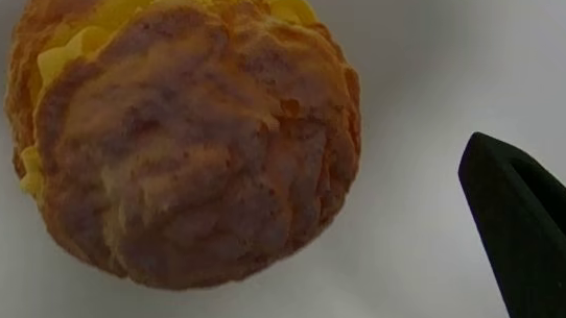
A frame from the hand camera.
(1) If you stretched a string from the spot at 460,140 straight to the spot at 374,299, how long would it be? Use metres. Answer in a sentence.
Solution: A straight line from the spot at 460,140 to the spot at 374,299 would be 0.051 metres long.
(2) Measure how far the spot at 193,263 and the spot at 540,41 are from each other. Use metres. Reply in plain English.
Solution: Straight-line distance, the spot at 193,263 to the spot at 540,41: 0.136 metres.
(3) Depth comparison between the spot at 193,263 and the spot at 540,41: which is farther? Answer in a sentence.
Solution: Of the two, the spot at 193,263 and the spot at 540,41, the farther is the spot at 540,41.
